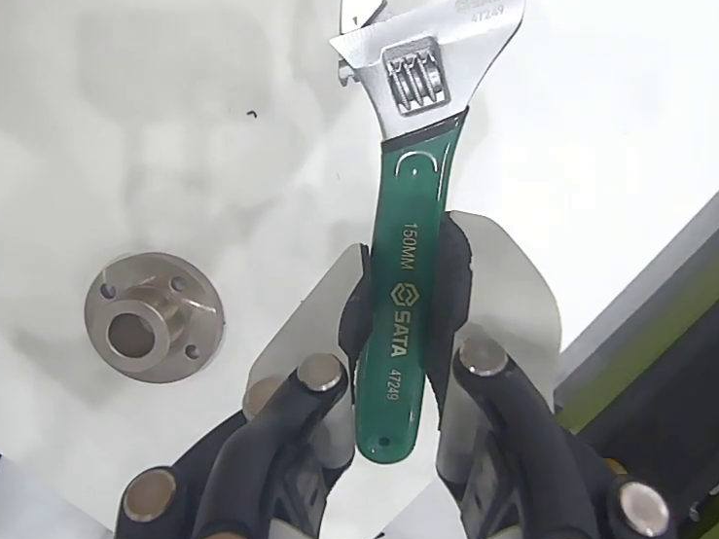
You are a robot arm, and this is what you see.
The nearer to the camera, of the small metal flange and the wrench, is the wrench.
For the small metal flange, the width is 5.7 centimetres.
